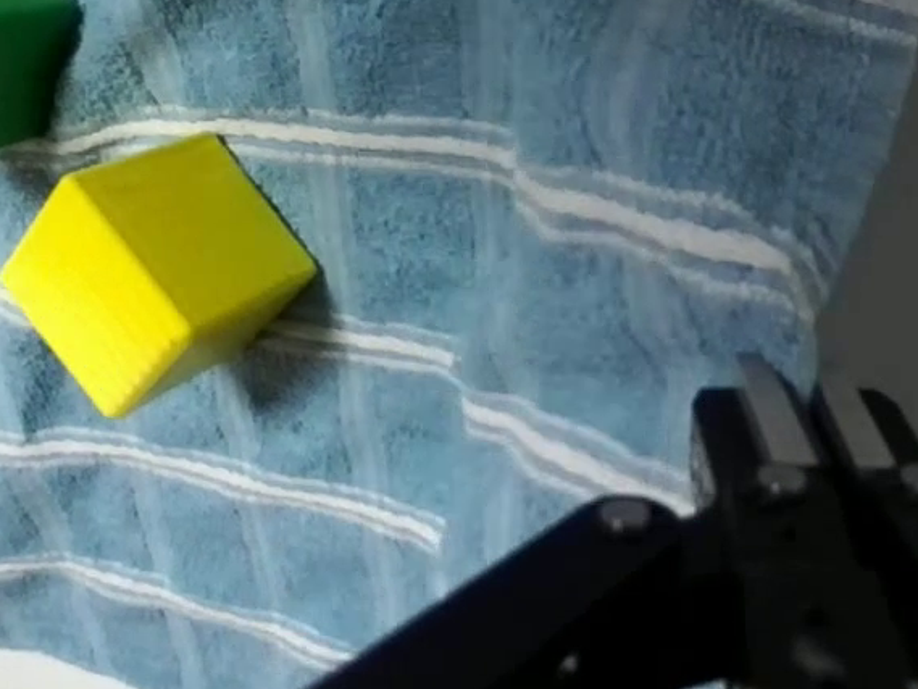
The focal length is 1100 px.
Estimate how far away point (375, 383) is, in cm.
31.2
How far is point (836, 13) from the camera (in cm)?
19.4
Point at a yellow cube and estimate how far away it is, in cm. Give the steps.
Position in the image: (157, 270)
Edges: (47, 344), (252, 185)
Apparent size = √((252 − 47)² + (344 − 185)²) = 259 px
True size ≈ 6.7 cm
Distance = focal length × true size / apparent size = 1100 × 6.7 / 259 = 28.5 cm
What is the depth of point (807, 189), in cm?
19.9
